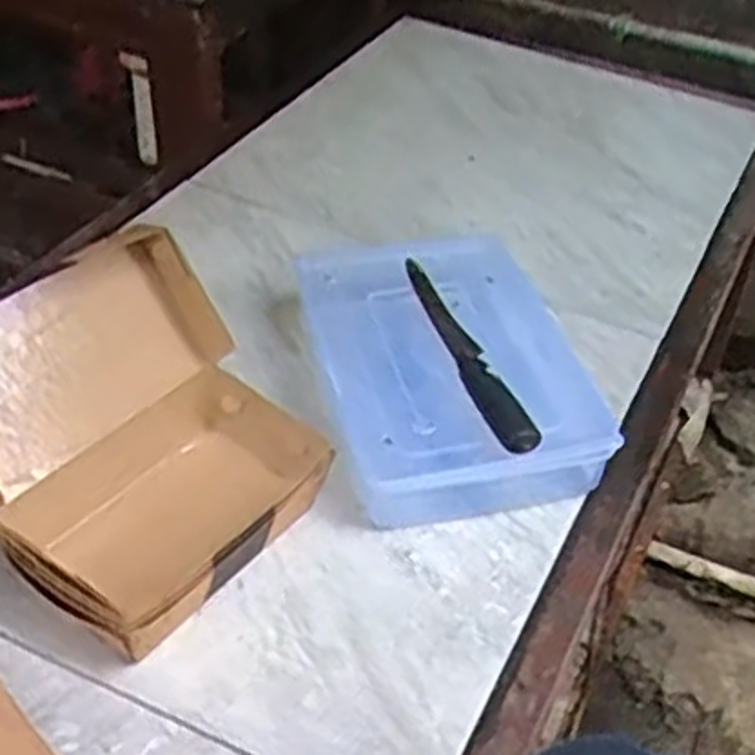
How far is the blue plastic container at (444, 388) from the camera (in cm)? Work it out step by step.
Opposite edges: (434, 240), (492, 513)
Real span ~ 21.7 cm
Apparent span = sqrt((492 - 434)**2 + (513 - 240)**2) = 279 px
Focal length ~ 1050 px
Depth = focal length * real span / apparent span = 1050 * 21.7 / 279 = 81.7 cm
